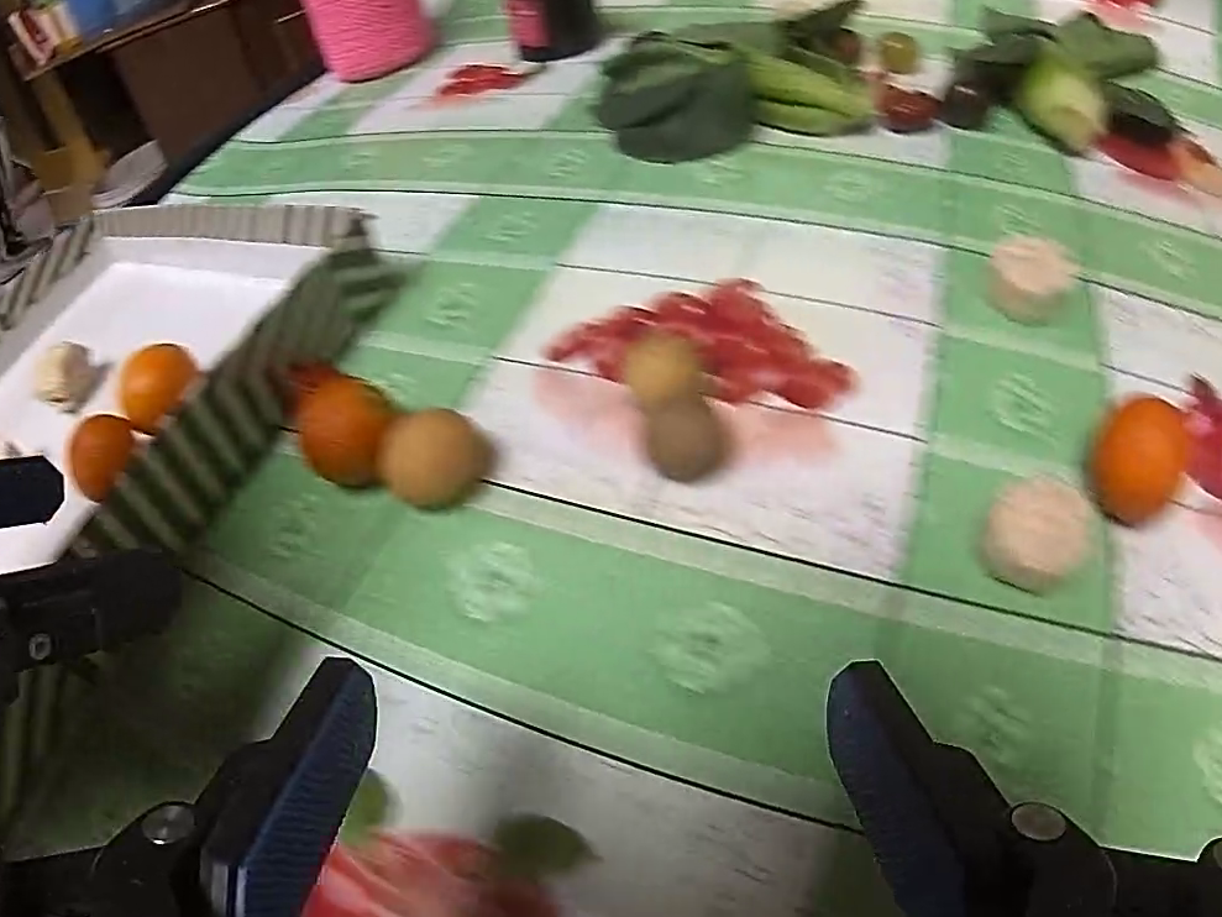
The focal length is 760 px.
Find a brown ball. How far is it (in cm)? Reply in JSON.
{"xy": [436, 459], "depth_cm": 19.5}
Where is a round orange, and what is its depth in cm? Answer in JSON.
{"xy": [155, 375], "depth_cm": 22.8}
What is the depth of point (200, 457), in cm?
21.3
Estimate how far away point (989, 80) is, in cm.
29.4
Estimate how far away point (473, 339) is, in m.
0.253
